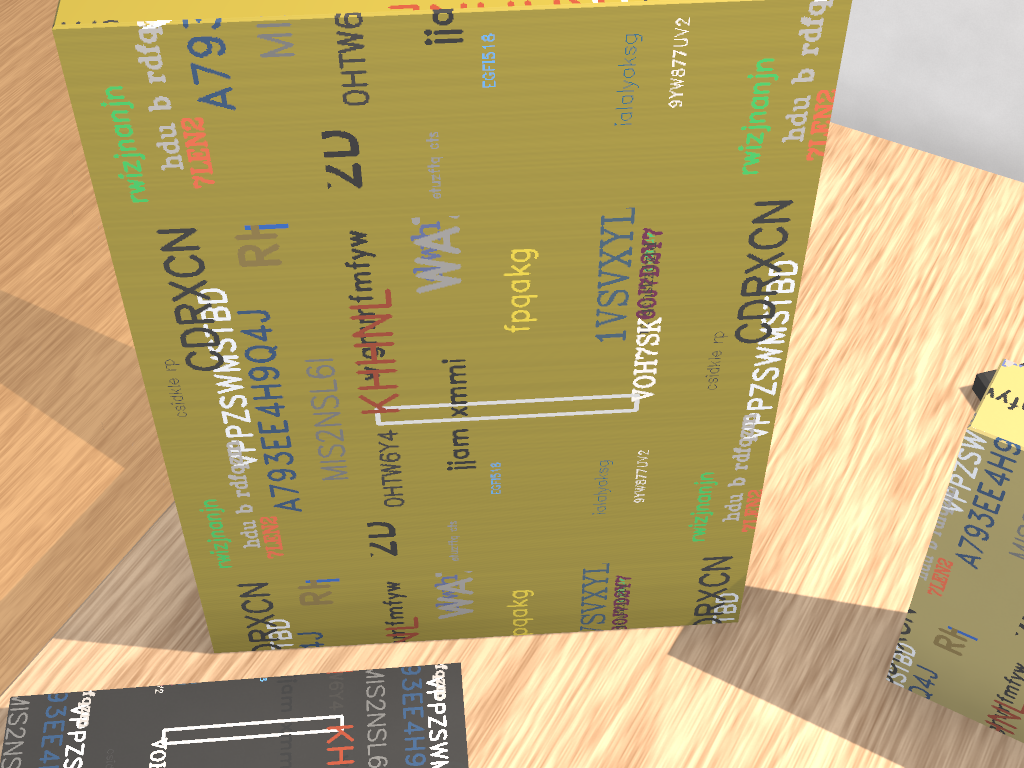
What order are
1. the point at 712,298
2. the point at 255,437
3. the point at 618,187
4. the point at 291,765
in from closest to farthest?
the point at 618,187
the point at 712,298
the point at 255,437
the point at 291,765

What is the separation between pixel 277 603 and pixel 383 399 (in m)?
0.12

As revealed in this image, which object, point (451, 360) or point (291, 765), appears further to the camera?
point (291, 765)

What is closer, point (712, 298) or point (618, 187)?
point (618, 187)

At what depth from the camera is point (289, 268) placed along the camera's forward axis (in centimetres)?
46.7

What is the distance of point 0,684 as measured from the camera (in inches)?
61.95

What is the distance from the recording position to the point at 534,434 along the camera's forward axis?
531mm

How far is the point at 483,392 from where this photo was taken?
513mm

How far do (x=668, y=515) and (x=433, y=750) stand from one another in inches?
4.88

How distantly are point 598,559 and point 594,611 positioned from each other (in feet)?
0.11

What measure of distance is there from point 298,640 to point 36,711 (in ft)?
0.34

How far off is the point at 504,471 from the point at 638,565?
79mm

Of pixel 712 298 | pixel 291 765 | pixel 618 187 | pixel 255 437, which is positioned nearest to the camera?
pixel 618 187

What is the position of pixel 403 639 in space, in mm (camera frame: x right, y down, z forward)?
(-43, 102, 616)

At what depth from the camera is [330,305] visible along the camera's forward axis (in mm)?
479

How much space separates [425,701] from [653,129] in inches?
10.08

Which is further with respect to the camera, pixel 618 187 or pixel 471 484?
pixel 471 484

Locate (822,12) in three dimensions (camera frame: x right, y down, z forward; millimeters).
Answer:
(83, -100, 413)

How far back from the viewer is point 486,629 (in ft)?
2.02

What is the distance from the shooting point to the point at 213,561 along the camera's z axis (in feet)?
1.87

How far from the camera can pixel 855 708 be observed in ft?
1.96

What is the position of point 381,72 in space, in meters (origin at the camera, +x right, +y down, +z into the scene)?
(-0.035, -0.084, 0.417)

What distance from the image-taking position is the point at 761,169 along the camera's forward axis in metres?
0.45
